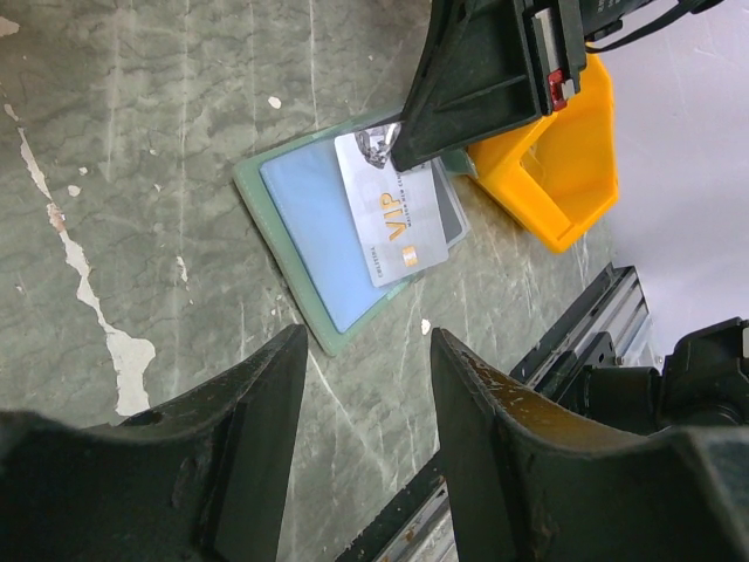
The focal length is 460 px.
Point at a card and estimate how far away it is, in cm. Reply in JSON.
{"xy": [393, 205], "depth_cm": 26.2}
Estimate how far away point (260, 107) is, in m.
0.23
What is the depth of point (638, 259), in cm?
64.3
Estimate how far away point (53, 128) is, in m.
0.17
